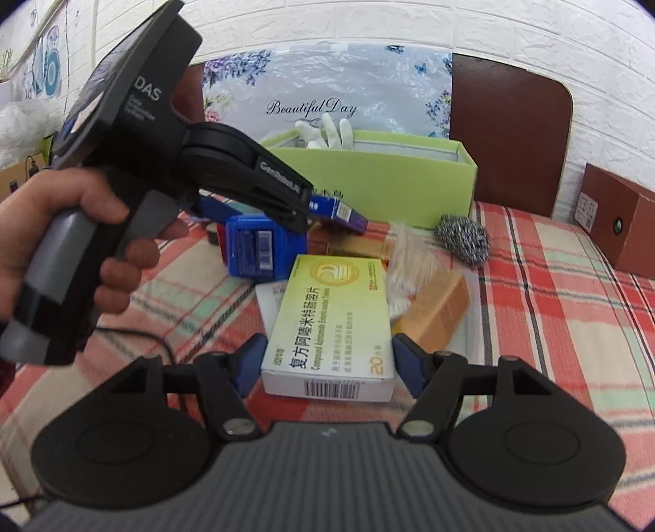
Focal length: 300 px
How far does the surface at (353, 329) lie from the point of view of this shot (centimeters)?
Roughly 13.9 cm from the viewpoint.

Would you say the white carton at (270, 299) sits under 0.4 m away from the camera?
yes

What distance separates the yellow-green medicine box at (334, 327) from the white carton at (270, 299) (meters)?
Best guess: 0.097 m.

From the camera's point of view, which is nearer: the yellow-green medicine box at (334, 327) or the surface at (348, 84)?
The yellow-green medicine box at (334, 327) is in front.

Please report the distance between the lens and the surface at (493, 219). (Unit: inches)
15.0 in or so.

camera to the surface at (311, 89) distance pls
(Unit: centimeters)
That's 46.3 cm.

